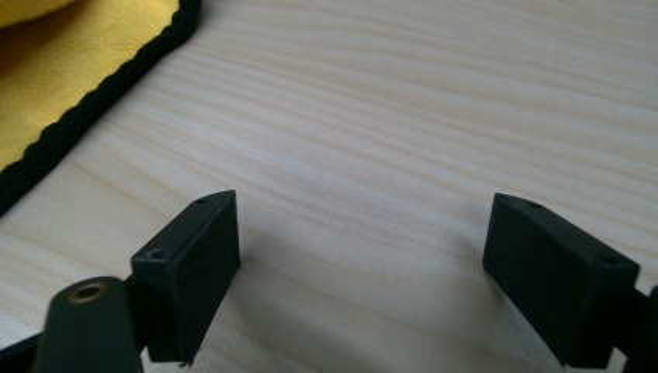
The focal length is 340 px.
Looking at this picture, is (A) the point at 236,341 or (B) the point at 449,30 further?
(B) the point at 449,30

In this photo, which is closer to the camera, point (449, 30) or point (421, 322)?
point (421, 322)

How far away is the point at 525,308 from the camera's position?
0.075 m

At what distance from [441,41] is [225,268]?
140 mm

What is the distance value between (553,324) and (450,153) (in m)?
0.071

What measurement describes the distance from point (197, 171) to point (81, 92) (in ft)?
0.204

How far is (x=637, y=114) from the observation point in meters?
0.136

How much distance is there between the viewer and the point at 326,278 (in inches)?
4.00

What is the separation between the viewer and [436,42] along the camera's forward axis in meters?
0.156

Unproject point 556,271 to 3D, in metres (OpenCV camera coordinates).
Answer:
(0.045, 0.017, 0.066)

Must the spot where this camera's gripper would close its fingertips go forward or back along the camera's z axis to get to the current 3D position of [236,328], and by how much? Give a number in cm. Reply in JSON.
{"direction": "back", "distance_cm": 1.8}

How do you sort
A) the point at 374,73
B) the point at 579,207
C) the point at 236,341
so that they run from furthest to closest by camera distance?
the point at 374,73
the point at 579,207
the point at 236,341

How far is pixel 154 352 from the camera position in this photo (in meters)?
0.061

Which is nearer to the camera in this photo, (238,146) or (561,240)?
(561,240)

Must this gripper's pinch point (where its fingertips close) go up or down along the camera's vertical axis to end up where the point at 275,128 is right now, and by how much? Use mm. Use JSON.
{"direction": "up", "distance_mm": 29}

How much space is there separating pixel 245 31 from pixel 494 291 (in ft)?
0.489

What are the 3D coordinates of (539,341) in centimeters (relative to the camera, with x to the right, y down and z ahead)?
(5.9, 4.3, 9.3)

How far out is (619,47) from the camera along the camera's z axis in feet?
0.511

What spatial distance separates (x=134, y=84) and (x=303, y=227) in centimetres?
9.8

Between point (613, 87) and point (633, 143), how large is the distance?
0.030 metres

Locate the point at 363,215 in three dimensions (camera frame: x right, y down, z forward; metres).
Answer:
(0.012, 0.010, 0.112)

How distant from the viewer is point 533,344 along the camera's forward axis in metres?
0.093

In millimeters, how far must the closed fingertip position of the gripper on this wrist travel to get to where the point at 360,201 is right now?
4

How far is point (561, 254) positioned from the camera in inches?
2.55

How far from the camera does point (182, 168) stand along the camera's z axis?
0.396 feet

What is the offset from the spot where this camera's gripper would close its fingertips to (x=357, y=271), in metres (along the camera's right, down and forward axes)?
(0.000, 0.019, -0.009)

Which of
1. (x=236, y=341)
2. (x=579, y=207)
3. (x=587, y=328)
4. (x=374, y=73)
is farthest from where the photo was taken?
(x=374, y=73)
